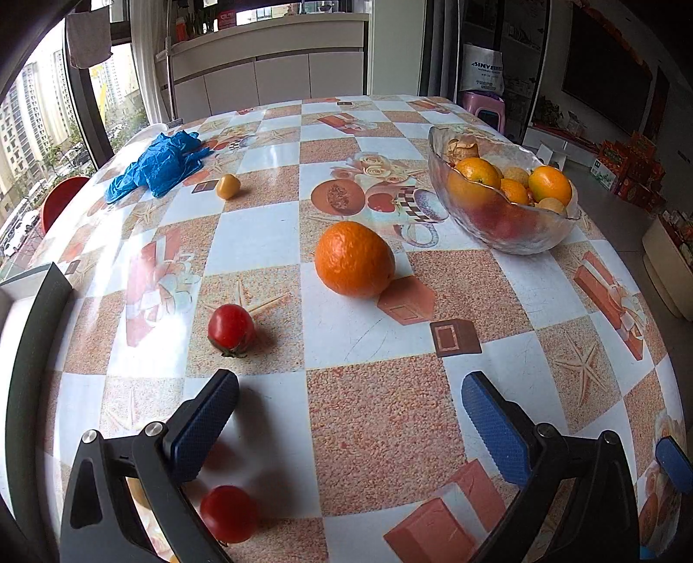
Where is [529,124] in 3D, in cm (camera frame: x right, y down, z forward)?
(143.3, -136.4, 143.5)

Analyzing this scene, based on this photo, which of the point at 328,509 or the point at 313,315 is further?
the point at 313,315

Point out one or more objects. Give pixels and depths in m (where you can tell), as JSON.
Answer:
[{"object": "checkered table", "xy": [377, 433], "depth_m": 0.100}, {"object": "small red tomato", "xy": [229, 512]}, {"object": "big round orange", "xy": [354, 258], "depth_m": 0.113}]

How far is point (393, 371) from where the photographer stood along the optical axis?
11.6 centimetres

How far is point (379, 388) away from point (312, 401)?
0.098 ft

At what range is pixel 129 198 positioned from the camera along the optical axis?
222mm

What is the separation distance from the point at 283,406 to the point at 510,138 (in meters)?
2.403

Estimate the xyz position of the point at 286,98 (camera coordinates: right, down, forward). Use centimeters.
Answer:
(-33.9, -107.3, 113.2)

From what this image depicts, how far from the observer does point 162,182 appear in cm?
21.3

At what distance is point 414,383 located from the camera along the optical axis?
4.45 inches

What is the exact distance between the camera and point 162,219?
0.188 meters

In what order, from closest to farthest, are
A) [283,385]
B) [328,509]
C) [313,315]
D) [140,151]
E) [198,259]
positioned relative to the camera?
[328,509] → [283,385] → [313,315] → [198,259] → [140,151]

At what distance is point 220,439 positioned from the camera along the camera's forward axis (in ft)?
0.312

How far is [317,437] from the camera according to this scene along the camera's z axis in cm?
9.9

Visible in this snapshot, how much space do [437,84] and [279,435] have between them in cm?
157.9

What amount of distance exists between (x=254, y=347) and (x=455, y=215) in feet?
0.480

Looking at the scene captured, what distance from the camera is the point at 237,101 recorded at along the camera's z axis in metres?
1.082

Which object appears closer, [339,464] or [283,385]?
[339,464]
